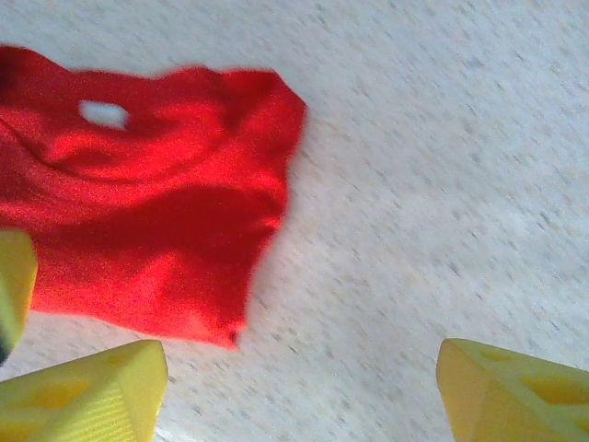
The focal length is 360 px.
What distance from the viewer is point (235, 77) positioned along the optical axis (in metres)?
0.204

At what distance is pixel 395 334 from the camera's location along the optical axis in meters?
0.205

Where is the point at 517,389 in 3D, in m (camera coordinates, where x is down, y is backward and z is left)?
(0.030, -0.065, -0.041)

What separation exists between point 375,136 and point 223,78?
0.097m

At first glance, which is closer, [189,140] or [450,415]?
[450,415]

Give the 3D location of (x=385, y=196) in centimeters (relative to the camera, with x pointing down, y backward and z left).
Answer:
(-1.7, -21.9, -5.4)

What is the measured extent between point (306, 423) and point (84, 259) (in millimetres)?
154

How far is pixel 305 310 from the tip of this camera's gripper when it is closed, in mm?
123

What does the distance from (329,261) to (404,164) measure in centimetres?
7.5

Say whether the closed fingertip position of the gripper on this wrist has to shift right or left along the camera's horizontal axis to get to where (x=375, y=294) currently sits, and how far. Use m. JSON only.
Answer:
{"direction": "right", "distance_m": 0.045}

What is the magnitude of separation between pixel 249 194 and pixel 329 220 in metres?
0.052

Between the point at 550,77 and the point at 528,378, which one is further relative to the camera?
the point at 550,77

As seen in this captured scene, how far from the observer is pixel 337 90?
0.767 ft

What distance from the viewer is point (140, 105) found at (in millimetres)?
196

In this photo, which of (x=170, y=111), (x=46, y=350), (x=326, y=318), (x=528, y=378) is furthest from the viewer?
(x=46, y=350)

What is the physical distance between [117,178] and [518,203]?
0.227 m

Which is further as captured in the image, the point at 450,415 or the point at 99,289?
the point at 99,289

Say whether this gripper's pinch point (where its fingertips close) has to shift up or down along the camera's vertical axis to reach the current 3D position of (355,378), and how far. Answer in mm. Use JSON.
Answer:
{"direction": "down", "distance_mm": 53}

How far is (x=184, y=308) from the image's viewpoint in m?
0.189

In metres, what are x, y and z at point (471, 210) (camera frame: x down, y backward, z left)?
(-0.008, -0.210, -0.103)

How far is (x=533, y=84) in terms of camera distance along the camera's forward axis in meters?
0.216

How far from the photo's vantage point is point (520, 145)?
211 millimetres

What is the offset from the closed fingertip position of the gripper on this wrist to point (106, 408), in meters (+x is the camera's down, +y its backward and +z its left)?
(0.000, 0.025, 0.037)

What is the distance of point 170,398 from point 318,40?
0.248 m

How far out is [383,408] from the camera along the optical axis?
200mm

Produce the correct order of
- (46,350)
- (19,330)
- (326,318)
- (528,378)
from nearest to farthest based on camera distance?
(528,378), (19,330), (326,318), (46,350)

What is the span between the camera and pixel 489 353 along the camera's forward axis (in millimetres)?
81
